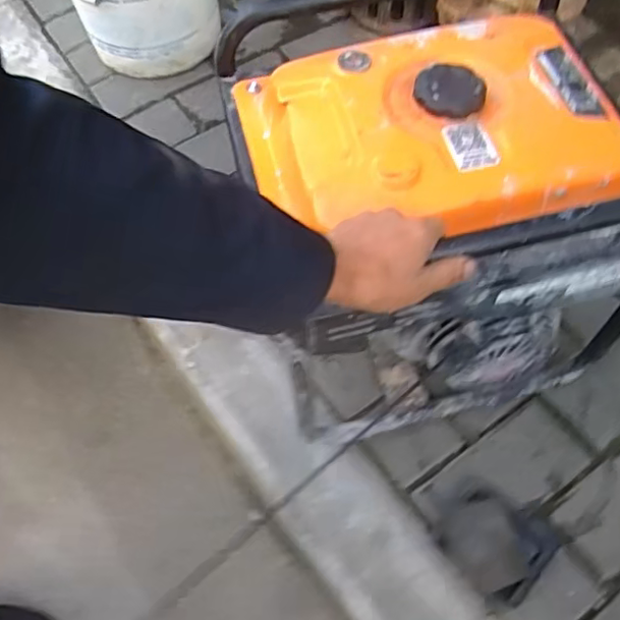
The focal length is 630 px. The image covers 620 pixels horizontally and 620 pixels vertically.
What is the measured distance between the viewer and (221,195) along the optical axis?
352mm

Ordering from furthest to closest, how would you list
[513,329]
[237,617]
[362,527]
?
1. [237,617]
2. [362,527]
3. [513,329]

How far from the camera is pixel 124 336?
48.11 inches

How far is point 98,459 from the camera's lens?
3.640 feet

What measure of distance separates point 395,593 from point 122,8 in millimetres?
1121

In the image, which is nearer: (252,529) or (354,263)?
(354,263)

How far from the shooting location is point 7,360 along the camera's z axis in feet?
4.027

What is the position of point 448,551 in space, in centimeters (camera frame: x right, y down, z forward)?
(18.5, 32.2, 83.8)

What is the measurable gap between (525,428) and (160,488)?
24.00 inches

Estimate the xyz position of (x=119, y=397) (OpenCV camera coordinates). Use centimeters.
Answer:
(-34.7, 16.0, 116.2)

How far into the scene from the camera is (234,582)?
99.3 cm

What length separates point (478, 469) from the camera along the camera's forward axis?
0.907m

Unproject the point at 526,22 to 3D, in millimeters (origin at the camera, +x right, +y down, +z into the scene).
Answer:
(241, -320, 690)

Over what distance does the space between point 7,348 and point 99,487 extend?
356 millimetres

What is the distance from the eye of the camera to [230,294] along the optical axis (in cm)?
38.7

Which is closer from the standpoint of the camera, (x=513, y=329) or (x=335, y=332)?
(x=335, y=332)

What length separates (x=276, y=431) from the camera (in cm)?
94.6

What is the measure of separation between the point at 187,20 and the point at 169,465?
859 mm

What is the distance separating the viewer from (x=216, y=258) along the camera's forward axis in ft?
1.203

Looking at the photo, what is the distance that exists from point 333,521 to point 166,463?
364 millimetres

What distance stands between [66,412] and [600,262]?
0.936m

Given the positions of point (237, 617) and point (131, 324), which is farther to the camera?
point (131, 324)

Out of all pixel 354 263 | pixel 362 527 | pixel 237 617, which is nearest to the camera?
pixel 354 263
